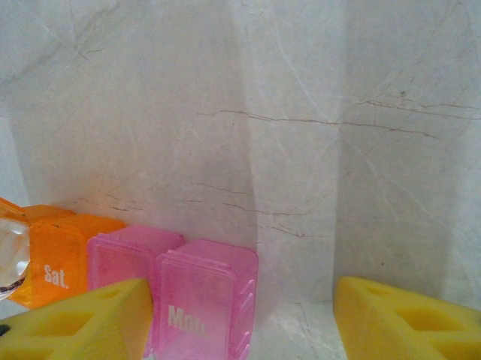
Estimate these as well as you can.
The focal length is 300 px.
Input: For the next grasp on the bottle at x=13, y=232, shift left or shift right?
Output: left
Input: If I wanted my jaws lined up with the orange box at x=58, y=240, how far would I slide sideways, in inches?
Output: 2.6in to the left
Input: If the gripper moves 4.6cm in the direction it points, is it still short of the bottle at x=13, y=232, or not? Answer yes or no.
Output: no
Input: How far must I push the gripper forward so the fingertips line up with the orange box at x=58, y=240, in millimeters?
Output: approximately 17mm
